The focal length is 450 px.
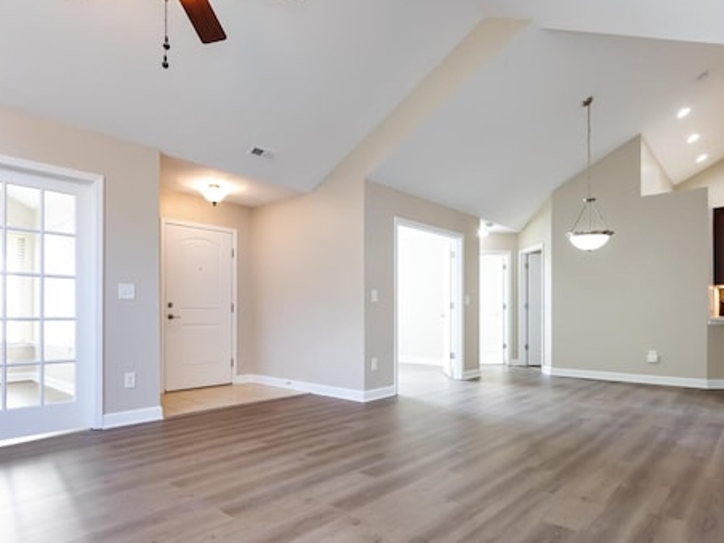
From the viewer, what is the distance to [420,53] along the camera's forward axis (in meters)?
4.54

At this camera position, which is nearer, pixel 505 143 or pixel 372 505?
pixel 372 505

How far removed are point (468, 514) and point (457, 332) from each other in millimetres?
4571

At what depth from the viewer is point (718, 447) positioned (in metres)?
3.38

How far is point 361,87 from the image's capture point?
15.2ft

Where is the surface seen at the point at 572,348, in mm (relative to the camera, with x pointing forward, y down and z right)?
(7112, 1259, 3394)

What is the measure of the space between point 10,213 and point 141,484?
2.47m

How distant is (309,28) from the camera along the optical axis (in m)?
3.83

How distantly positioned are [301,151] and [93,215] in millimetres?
2170

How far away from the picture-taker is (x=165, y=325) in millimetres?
5763

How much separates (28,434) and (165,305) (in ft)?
7.84

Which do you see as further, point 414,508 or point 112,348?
point 112,348

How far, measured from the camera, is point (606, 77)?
529 cm

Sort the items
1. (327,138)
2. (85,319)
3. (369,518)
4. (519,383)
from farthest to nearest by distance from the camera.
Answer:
1. (519,383)
2. (327,138)
3. (85,319)
4. (369,518)

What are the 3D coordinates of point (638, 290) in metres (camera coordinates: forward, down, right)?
(6.59, 0.31, 4.09)

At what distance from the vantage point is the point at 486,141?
221 inches

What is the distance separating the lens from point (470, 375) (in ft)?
22.1

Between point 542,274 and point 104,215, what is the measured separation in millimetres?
7037

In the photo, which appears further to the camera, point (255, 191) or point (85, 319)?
point (255, 191)

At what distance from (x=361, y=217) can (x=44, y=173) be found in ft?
9.77

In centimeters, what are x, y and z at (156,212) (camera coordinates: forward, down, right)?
(436, -53, -192)

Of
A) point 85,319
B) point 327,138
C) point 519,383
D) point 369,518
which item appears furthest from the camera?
point 519,383

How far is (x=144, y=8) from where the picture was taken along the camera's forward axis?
131 inches
